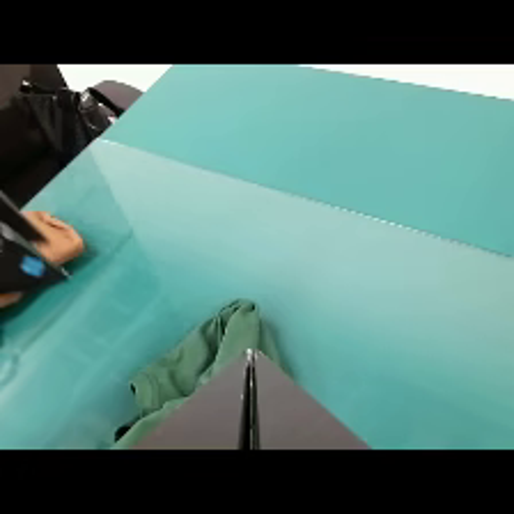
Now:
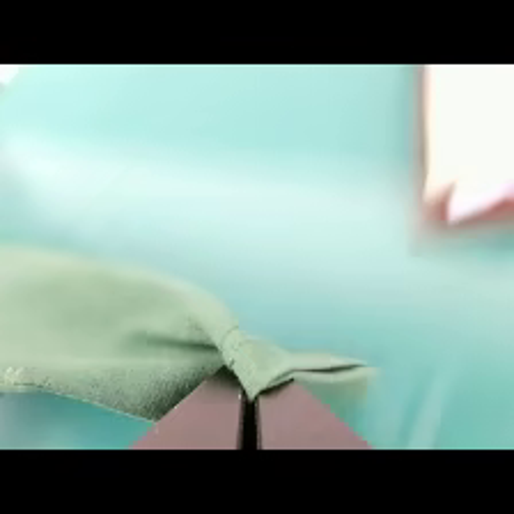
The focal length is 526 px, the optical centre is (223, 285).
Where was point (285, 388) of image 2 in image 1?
on the gripper
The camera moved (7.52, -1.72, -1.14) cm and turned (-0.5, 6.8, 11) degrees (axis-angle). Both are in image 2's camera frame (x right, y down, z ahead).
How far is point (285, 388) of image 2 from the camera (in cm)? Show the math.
Match in image 1: it moves with the camera, so can't triangulate
Depth by eye ≈ 14.4 cm
